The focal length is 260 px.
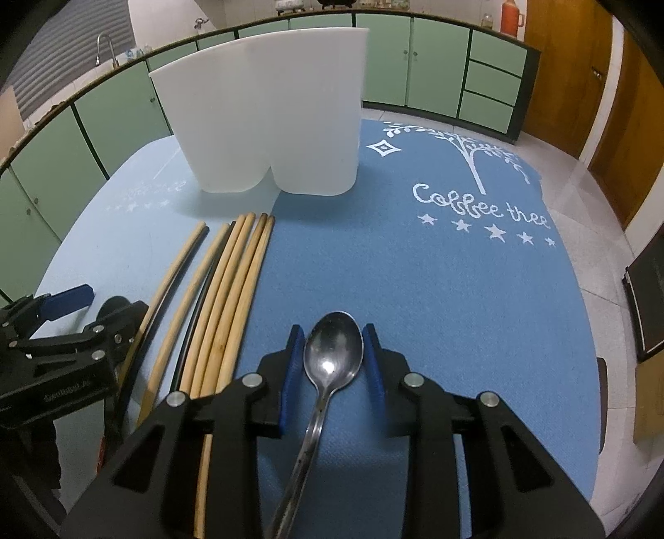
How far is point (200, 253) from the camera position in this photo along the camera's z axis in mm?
162

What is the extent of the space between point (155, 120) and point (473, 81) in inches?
77.29

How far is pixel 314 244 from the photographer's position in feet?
0.527

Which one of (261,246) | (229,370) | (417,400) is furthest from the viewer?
(261,246)

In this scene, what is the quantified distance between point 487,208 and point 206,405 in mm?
221

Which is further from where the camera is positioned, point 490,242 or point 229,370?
point 490,242

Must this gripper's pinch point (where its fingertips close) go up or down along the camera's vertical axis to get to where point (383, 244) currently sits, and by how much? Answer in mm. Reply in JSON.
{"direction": "up", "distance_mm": 53}

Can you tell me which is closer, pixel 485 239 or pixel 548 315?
pixel 548 315

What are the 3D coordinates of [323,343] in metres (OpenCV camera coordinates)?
(-0.005, 0.034, 0.117)

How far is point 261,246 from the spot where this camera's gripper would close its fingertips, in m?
0.074

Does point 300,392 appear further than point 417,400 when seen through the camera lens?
Yes

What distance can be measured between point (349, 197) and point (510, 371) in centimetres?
16.0

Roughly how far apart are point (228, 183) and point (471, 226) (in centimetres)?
19.3

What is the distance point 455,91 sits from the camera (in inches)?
47.53

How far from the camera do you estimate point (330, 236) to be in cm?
16.3

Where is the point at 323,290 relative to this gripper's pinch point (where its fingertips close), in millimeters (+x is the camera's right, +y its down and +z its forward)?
(-6, -26, 12)

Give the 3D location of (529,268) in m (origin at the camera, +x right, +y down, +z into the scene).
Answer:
(0.141, -0.001, 0.142)

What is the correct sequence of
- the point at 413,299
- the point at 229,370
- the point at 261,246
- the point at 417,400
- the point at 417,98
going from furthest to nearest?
1. the point at 417,98
2. the point at 261,246
3. the point at 413,299
4. the point at 229,370
5. the point at 417,400

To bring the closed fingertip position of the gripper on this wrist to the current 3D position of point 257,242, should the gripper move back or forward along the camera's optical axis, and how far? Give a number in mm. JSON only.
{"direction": "forward", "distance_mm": 32}

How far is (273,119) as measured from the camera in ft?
0.449

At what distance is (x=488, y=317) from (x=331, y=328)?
90 millimetres

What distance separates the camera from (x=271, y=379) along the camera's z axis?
0.080 meters

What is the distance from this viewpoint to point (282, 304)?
5.41 inches

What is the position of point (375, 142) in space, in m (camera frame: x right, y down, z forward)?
(0.043, -0.130, 0.232)

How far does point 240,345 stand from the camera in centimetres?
12.4

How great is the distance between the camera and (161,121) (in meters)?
1.056

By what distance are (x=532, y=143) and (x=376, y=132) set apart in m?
2.123
